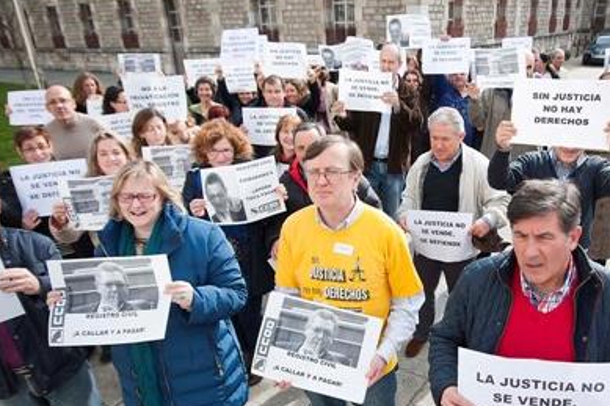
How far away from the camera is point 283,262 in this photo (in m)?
2.37

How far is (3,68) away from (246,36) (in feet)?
108

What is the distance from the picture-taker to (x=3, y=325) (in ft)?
8.57

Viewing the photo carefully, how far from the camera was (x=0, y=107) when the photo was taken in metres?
18.4

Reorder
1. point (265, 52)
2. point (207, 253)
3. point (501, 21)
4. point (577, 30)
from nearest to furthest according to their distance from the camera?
point (207, 253) → point (265, 52) → point (501, 21) → point (577, 30)

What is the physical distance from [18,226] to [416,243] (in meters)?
2.93

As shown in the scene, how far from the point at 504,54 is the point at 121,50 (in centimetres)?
2431

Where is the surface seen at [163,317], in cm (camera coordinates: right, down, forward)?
(-65, 55, 224)

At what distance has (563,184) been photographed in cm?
154

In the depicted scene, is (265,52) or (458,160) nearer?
(458,160)

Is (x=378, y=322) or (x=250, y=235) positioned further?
(x=250, y=235)

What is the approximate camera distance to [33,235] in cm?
271

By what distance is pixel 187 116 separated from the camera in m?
6.06

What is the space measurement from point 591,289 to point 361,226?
3.40 ft

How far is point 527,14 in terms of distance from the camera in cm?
2143

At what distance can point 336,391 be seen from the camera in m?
2.05

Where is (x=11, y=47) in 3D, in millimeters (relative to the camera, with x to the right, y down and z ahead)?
(-18495, -9836, 33107)

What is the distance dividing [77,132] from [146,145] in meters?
0.97

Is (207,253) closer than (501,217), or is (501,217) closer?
(207,253)

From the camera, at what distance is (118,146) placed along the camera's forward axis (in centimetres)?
360

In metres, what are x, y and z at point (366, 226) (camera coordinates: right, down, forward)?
(0.30, 0.12, 2.20)

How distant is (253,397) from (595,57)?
27512mm

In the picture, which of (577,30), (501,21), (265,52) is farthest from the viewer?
(577,30)
